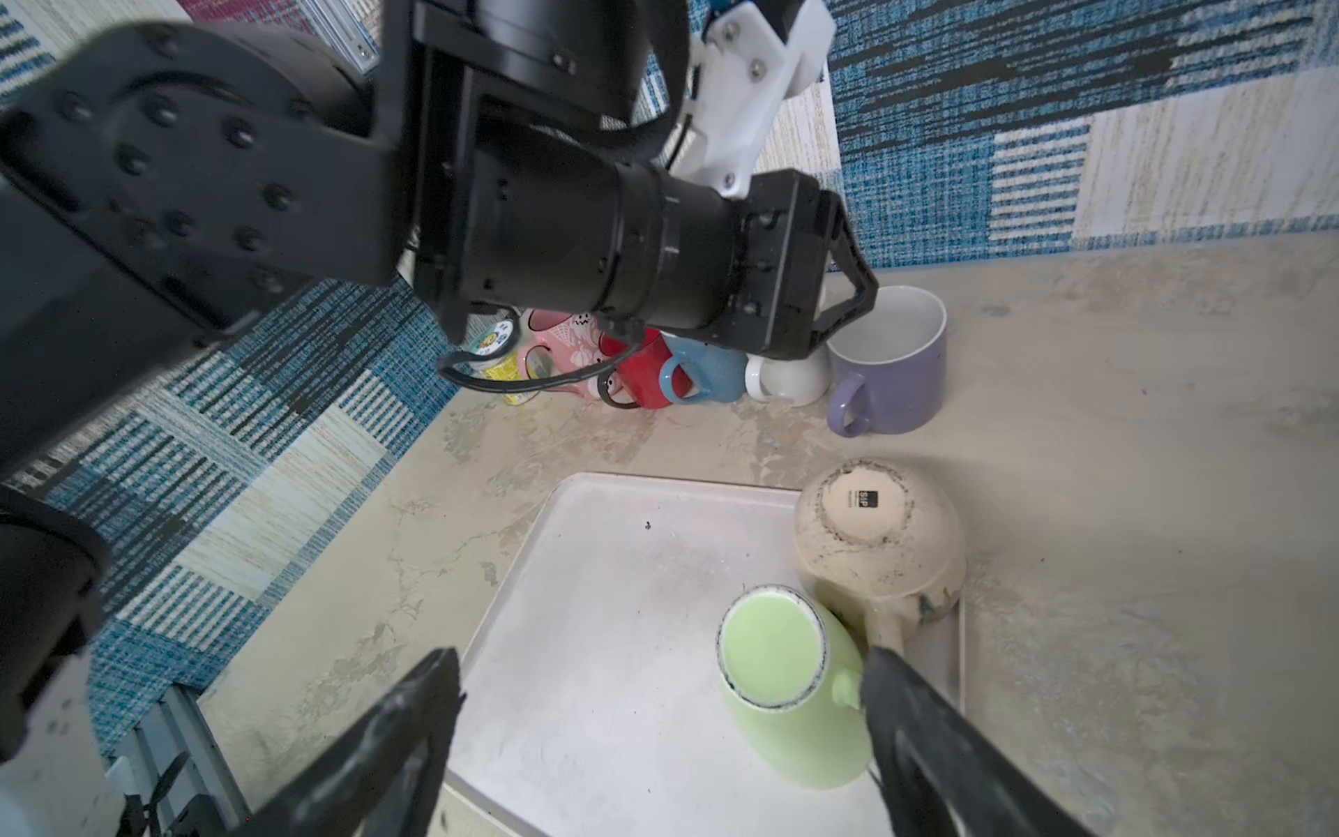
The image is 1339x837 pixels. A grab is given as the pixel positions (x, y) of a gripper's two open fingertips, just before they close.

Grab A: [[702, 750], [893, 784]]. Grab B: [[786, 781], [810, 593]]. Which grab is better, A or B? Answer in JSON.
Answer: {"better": "B", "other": "slips"}

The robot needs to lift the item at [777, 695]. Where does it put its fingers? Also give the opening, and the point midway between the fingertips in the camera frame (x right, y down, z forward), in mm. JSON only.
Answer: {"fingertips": [[721, 734], [861, 626]], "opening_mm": 90, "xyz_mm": [68, 131, 247]}

